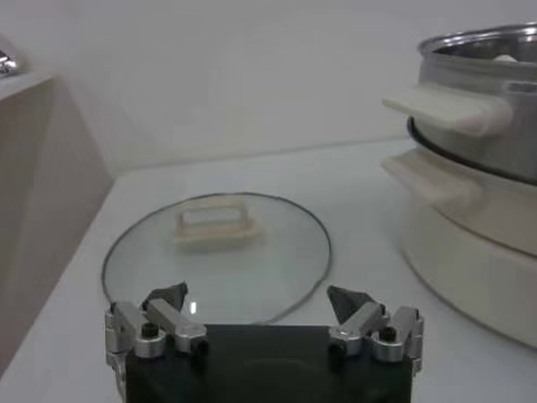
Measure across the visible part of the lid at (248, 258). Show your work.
Physical size ≈ 28.1 cm
Edge pixels: (105, 258), (330, 258)
Size in the image = 330 - 105 = 225 px
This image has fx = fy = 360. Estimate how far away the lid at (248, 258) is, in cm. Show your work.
Distance from the camera = focal length * physical size / size in the image = 360 * 28.1 / 225 = 45.0 cm
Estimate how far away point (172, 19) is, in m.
0.59
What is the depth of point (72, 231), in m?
0.77
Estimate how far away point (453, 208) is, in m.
0.28
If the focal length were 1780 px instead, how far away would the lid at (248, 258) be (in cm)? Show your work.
Distance from the camera = focal length * physical size / size in the image = 1780 * 28.1 / 225 = 222.3 cm
